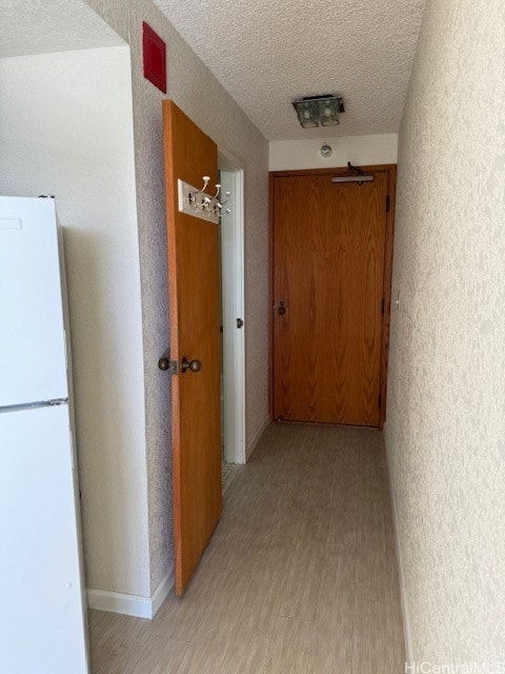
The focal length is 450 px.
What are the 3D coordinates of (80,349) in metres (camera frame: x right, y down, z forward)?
(-0.67, 0.05, 1.73)

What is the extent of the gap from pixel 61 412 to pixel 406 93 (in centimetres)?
254

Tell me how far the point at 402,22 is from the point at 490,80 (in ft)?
4.78

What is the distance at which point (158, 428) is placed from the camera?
183 centimetres

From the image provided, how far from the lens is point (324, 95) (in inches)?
104

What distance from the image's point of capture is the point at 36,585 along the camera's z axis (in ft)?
4.26

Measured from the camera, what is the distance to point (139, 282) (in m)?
1.65

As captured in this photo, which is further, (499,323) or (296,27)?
(296,27)

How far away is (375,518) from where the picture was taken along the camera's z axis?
2455mm

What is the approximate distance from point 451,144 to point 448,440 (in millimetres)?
701

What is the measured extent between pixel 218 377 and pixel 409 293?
1.02 metres

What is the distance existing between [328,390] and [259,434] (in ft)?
2.41

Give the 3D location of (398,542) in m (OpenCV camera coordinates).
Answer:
(0.68, 0.96, 2.08)

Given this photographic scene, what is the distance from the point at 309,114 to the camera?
2830mm

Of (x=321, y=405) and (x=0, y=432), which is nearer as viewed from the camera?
(x=0, y=432)

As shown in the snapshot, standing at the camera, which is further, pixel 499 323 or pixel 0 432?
pixel 0 432

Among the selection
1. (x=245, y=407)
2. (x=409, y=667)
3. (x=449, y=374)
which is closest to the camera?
(x=449, y=374)

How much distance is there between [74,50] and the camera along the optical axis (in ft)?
5.15

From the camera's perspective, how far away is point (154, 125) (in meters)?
1.72

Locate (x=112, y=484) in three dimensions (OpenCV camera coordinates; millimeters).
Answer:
(-558, 587, 1770)

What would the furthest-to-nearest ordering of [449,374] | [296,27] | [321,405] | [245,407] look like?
[321,405] > [245,407] > [296,27] > [449,374]

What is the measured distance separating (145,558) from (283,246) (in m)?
2.69

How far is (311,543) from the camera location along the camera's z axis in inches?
88.2
